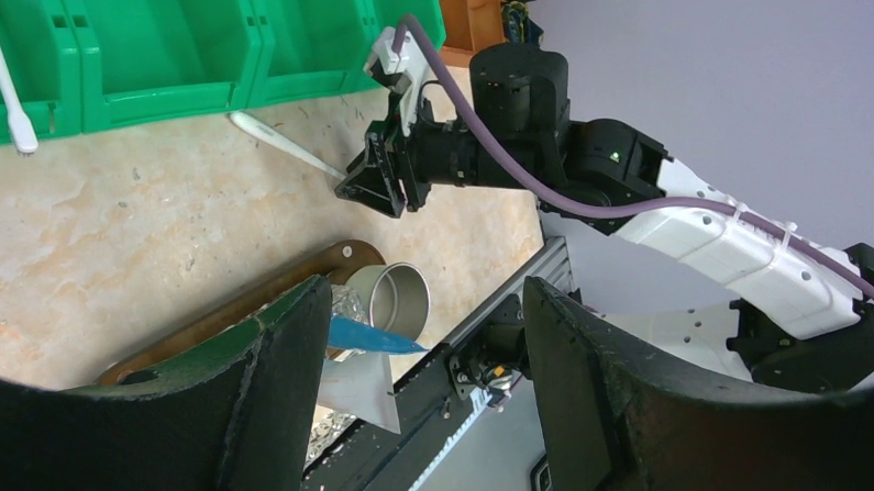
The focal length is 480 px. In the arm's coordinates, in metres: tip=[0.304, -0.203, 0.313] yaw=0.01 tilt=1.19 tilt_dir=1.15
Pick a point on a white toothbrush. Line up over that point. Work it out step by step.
White toothbrush: pixel (18, 127)
Where the gripper would land: (131, 289)
Gap right in the image ≈ -0.081 m
Gap up in the image ≈ 0.090 m
Image right, in the arm's axes = (cos(yaw), sin(yaw)) = (cos(0.01), sin(0.01)) = (1.000, 0.010)
Image up, in the arm's axes = (-sin(yaw), cos(yaw)) = (-0.010, 1.000)
Move = gap right * image right + gap up * image up = -0.081 * (1.000, 0.010) + 0.090 * (-0.010, 1.000) = (-0.082, 0.089) m
New position = tip + move = (0.304, -0.203) + (-0.082, 0.089) = (0.222, -0.114) m
Distance to move = sqrt((-0.082)^2 + 0.089^2) = 0.121 m
Lined up before moving (within 0.02 m)? 0.121 >= 0.02, so no
